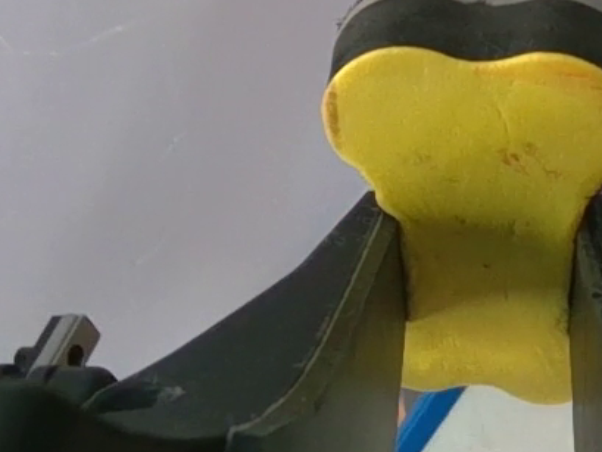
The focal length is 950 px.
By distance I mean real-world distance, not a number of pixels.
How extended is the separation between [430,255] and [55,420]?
0.298 feet

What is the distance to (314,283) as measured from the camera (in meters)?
0.108

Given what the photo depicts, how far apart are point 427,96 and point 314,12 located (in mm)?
510

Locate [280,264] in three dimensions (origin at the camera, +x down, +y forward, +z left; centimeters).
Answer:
(2.5, 69.4, 1.1)

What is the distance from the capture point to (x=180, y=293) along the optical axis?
68.4 centimetres

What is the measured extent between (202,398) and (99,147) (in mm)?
556

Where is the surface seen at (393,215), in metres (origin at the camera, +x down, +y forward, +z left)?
(-0.001, 0.126, -0.013)

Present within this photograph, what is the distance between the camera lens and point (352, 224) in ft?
0.428

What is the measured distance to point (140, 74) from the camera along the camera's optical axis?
60.1 centimetres

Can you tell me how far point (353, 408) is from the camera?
0.302 ft

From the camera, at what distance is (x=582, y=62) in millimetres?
105

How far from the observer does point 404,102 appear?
11.2 centimetres

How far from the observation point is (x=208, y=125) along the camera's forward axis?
2.061 feet

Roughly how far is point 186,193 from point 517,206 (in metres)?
0.539

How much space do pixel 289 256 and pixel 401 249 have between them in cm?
56.3

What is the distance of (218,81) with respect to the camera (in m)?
0.615

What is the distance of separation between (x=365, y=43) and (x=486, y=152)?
2.0 cm

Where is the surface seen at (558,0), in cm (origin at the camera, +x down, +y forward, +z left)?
(-2.8, 11.1, -3.2)
